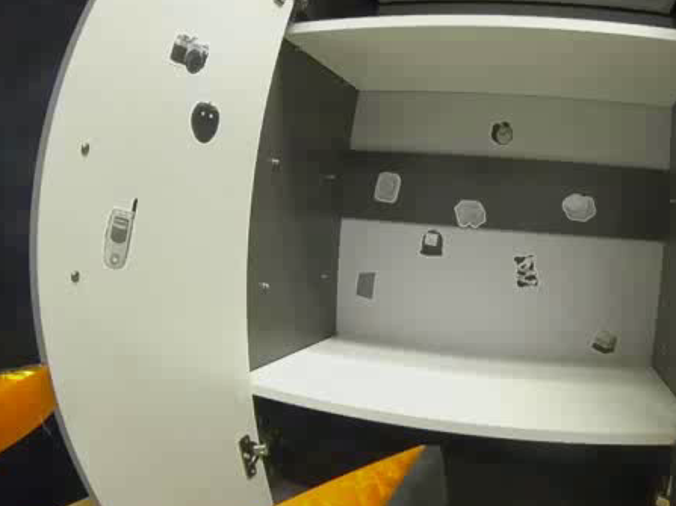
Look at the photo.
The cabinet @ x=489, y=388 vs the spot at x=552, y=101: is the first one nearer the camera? yes
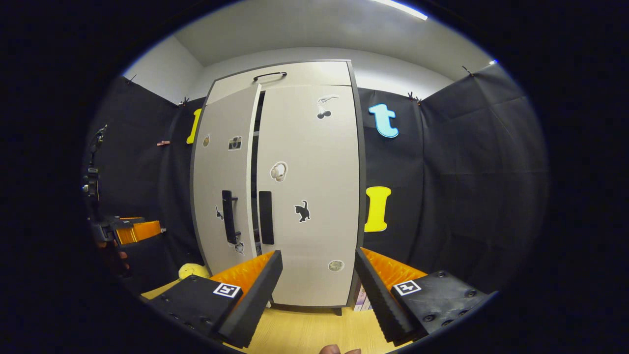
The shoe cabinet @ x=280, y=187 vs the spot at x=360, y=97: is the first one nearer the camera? yes
